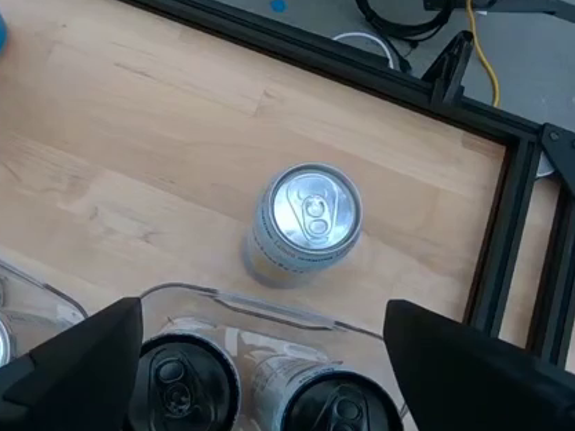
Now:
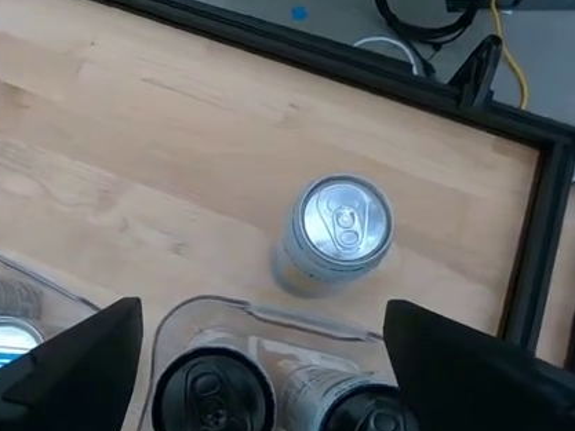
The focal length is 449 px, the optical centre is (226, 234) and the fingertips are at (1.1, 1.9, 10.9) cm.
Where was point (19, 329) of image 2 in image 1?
out of view
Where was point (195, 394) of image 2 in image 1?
[159, 381]
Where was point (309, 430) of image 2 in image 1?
[273, 417]
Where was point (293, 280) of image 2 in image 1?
[262, 269]
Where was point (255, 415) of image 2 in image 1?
[220, 402]
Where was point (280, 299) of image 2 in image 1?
[249, 288]
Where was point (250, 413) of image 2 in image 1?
[214, 401]
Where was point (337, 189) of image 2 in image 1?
[307, 178]
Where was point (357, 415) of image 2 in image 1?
[321, 402]
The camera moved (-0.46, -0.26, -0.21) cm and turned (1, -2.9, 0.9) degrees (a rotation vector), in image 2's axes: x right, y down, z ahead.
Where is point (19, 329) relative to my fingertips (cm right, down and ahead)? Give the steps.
In image 1: out of view, so can't triangulate
Depth by eye ≈ 22.6 cm
Right of the camera = (x - centre x) * depth / focal length = (19 - 226) * 22.6 / 449 = -10.4 cm
Down from the camera = (y - centre y) * depth / focal length = (329 - 234) * 22.6 / 449 = 4.8 cm
From the fingertips = (right, down, depth) - fingertips = (-10.4, 4.8, 22.6) - (1.1, 1.9, 10.9) = (-11.5, 2.9, 11.7) cm
Between the fingers? no
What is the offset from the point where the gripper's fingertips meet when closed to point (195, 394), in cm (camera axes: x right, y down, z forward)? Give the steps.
In image 1: (159, 381)
Lens distortion: small, but the parallax is too slight for a reliable depth
Depth by eye ≈ 19.7 cm
Right of the camera = (x - centre x) * depth / focal length = (195 - 226) * 19.7 / 449 = -1.4 cm
Down from the camera = (y - centre y) * depth / focal length = (394 - 234) * 19.7 / 449 = 7.0 cm
From the fingertips = (right, down, depth) - fingertips = (-1.4, 7.0, 19.7) - (1.1, 1.9, 10.9) = (-2.5, 5.1, 8.8) cm
Between the fingers? no
